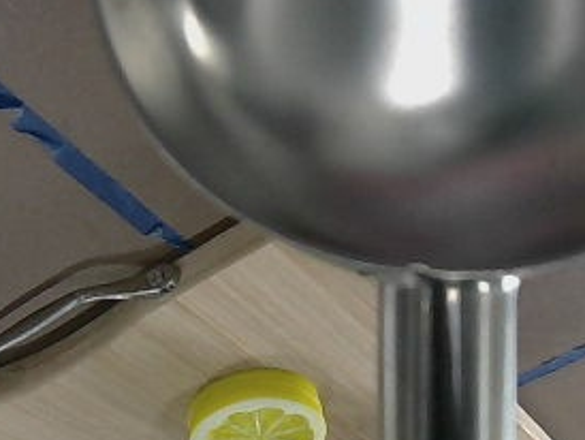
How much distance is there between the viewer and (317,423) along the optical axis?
0.423 m

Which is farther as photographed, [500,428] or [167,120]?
[167,120]

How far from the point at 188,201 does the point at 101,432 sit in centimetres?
12.6

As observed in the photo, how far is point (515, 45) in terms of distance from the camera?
0.418 ft

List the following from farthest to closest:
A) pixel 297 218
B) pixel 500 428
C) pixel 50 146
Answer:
pixel 50 146
pixel 297 218
pixel 500 428

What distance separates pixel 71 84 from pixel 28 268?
8.8 cm

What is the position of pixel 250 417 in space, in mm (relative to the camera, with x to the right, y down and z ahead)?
(-17, 83, 412)

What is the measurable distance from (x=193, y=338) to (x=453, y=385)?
29.5 centimetres

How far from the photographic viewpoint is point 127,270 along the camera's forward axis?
389mm

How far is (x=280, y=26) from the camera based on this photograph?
0.131m

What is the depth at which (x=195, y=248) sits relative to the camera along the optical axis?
38.6 centimetres

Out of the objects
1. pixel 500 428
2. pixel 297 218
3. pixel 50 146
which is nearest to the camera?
pixel 500 428

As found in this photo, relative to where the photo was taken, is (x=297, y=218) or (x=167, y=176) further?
(x=167, y=176)

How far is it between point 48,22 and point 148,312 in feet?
0.402

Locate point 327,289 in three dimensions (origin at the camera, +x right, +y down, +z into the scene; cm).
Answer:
(1.4, 2.7, 38.7)

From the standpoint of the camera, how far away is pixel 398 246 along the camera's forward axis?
124 mm

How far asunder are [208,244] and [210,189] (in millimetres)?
245

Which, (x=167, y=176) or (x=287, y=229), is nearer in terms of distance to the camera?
(x=287, y=229)

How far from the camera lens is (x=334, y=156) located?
0.425 ft

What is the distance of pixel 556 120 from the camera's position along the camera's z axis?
0.127 m

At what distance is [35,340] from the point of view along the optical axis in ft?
1.295

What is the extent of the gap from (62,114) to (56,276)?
0.079 metres

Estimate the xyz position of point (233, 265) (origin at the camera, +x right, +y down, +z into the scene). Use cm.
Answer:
(-2.2, 1.7, 37.0)
